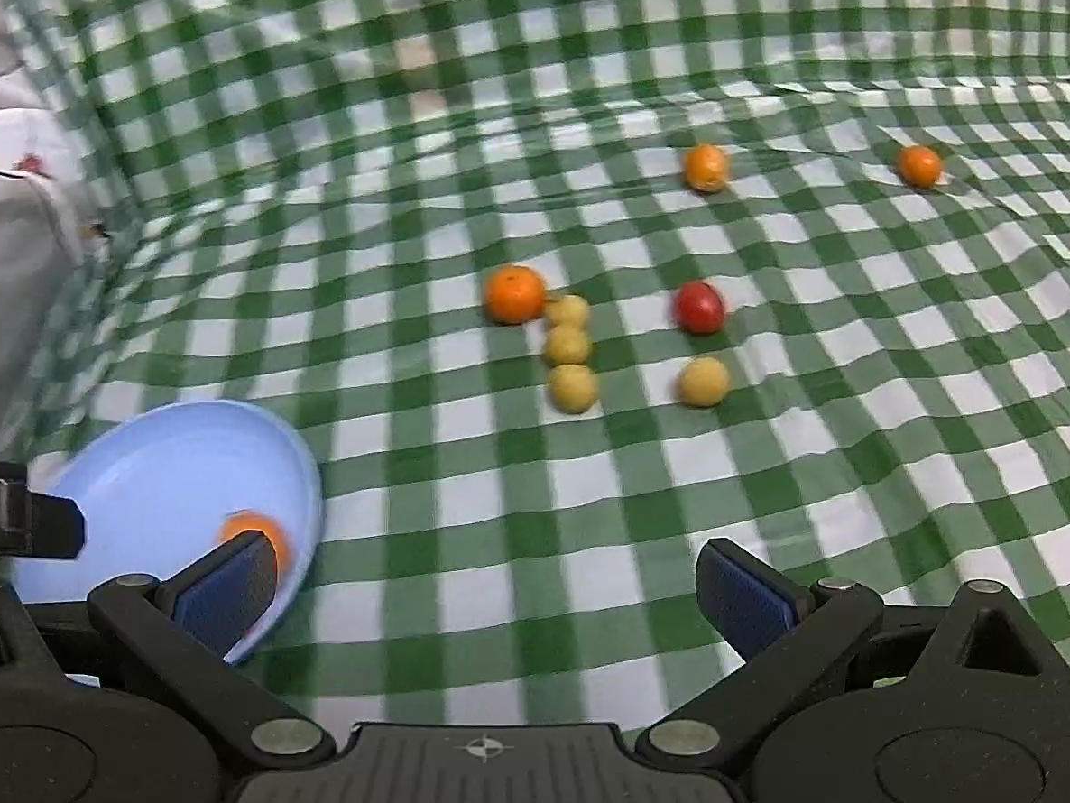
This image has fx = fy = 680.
Imagine wiping the image blank with a sideways stroke beginning at the right border. Does the light blue plate at [159, 484] vanish ahead of the centre point?
a) yes
b) no
b
Camera's view: is leftward or rightward the way to push the orange fruit at [515, 293] so it ends up touching the red fruit at [700, 309]?
a) rightward
b) leftward
a
Mirror the photo across its vertical centre line. From the red fruit at [700, 309], which way is the orange fruit at [515, 293] now, right or left?
a) right
b) left
a
